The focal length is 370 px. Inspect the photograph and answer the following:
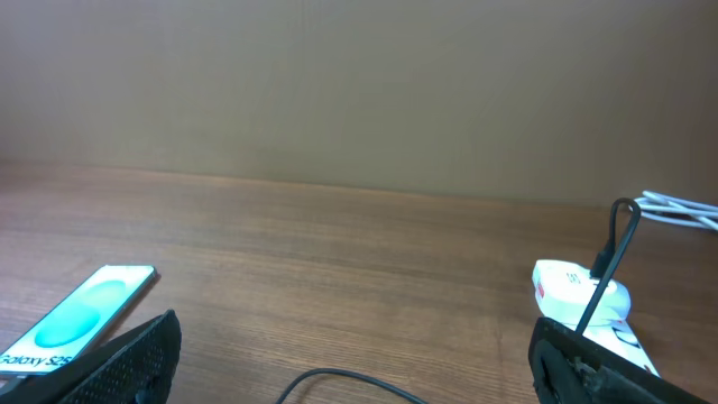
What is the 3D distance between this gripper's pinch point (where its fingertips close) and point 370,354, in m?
0.244

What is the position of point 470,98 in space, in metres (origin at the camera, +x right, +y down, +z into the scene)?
(0.173, -0.154, 0.547)

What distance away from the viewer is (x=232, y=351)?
0.319 meters

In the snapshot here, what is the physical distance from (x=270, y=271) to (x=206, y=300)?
75 millimetres

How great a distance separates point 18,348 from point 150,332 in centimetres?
34.7

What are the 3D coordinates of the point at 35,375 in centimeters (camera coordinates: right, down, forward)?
(-25.6, 13.9, 28.8)

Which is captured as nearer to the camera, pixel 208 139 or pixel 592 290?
pixel 592 290

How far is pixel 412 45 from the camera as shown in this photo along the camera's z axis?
0.532 m

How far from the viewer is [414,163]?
60.8 cm

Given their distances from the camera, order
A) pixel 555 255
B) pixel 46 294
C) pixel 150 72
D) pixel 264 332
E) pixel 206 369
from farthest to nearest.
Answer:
pixel 150 72, pixel 555 255, pixel 46 294, pixel 264 332, pixel 206 369

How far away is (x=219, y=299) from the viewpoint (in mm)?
381

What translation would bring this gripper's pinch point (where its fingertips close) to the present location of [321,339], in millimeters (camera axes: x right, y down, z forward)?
(-31, 92, 238)

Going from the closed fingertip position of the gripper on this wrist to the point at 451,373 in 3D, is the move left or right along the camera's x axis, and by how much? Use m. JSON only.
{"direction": "right", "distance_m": 0.080}

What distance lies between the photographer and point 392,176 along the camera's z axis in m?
0.626

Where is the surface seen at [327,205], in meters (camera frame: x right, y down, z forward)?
(-0.045, 0.008, 0.576)

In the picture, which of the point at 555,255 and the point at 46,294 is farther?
the point at 555,255

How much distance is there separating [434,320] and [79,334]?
12.83 inches

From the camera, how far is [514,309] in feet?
1.208

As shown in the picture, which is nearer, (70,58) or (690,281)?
(690,281)

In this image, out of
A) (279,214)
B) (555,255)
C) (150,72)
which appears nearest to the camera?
(555,255)

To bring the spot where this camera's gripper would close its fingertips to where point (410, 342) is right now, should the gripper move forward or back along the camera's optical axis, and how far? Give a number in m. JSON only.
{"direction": "forward", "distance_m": 0.234}

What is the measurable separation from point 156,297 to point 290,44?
40.6cm

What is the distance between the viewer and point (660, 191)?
54.8 centimetres

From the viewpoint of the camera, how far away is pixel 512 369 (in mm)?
303

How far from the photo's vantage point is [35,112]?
71.5cm

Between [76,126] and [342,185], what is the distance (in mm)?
543

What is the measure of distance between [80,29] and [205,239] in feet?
1.518
